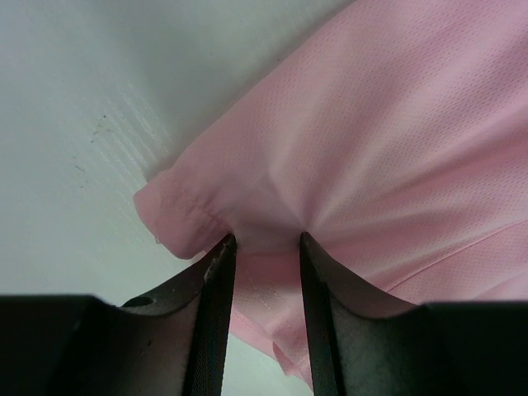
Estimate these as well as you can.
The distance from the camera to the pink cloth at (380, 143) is 4.8 inches.
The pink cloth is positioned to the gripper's right.
